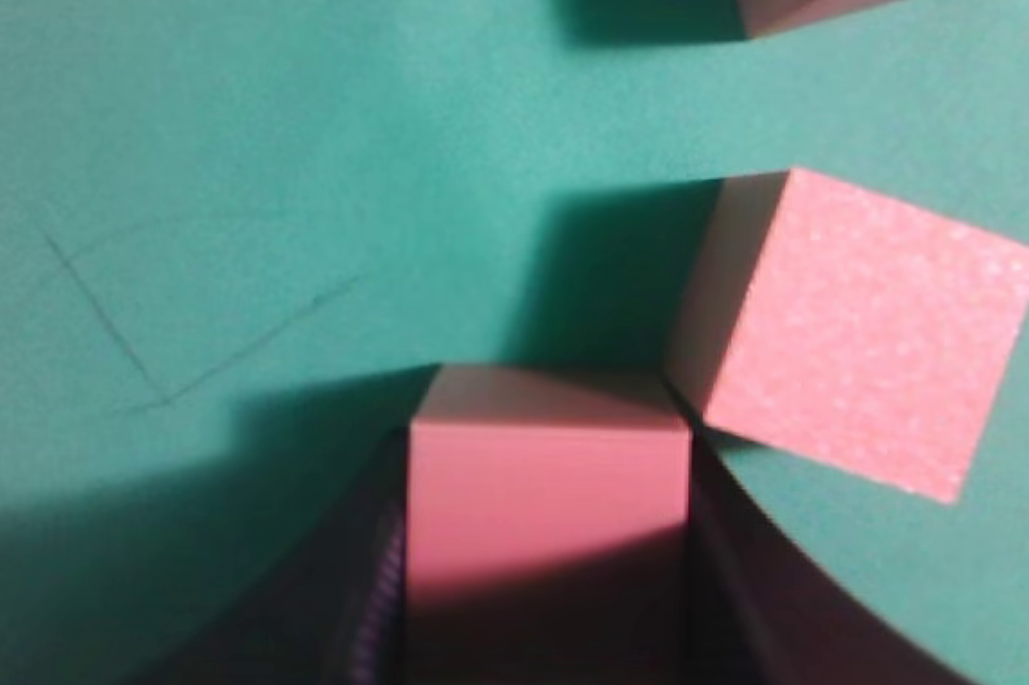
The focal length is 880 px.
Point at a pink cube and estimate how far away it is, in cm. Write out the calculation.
Location: (848, 327)
Edges: (692, 275), (1001, 379)
Apparent size = √((1001 − 692)² + (379 − 275)²) = 326 px
Physical size ≈ 3.9 cm
Depth = focal length × physical size ÷ apparent size = 880 × 3.9 ÷ 326 = 10.5 cm
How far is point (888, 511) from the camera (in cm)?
13.0
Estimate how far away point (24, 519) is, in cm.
12.4
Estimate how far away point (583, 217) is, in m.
0.125
